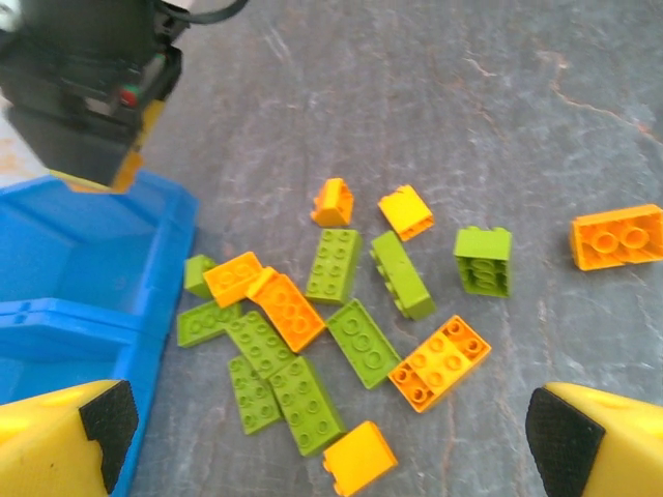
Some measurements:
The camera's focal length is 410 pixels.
The nearer to the camera, of point column 114, row 229 and point column 305, row 465, is point column 305, row 465.
Point column 58, row 414 appears at a camera distance of 0.07 m.
Point column 139, row 71 lies at roughly 0.20 m from the camera.
The distance from the camera to point column 325, row 110 is 0.46 m.
